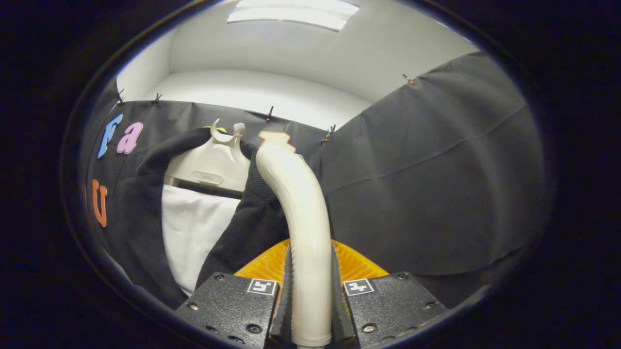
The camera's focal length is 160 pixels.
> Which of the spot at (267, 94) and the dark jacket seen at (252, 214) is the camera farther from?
The more distant is the spot at (267, 94).
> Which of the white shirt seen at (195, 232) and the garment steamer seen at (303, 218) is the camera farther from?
The more distant is the white shirt.
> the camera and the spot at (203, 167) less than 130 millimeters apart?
no
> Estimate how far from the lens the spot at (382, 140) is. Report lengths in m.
0.51 meters, roughly.
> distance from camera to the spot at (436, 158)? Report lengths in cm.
Its depth is about 31 centimeters.
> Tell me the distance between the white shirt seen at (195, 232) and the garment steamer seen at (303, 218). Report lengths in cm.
Around 15 centimeters, point to point.
